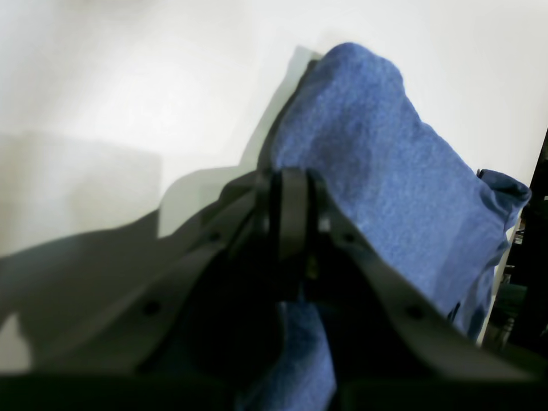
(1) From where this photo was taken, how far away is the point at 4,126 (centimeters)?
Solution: 8.3 cm
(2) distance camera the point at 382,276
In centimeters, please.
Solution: 7.3 cm
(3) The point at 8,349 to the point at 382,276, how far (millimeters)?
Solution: 110 mm
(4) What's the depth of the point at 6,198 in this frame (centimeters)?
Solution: 8.7 cm
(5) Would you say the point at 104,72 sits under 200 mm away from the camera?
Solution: yes
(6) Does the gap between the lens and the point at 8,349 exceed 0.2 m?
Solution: no
